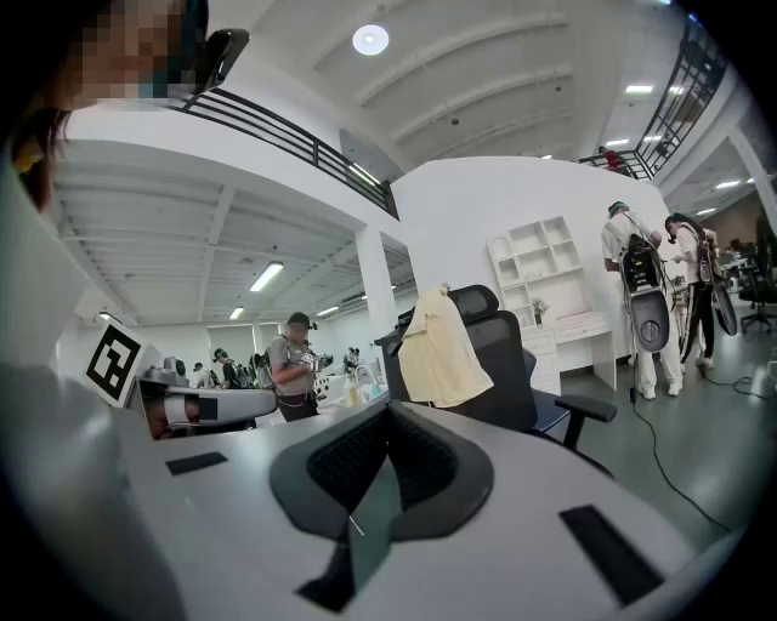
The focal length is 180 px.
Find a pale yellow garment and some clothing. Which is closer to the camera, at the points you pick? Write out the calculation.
Pale yellow garment: at (441, 368), depth ≈ 65.6 cm
Clothing: at (287, 354), depth ≈ 140.0 cm
Comparison: 65.6 < 140.0
Closer to the camera: pale yellow garment
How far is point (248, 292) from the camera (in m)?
3.522
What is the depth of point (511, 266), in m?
1.886
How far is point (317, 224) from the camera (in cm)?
217.1
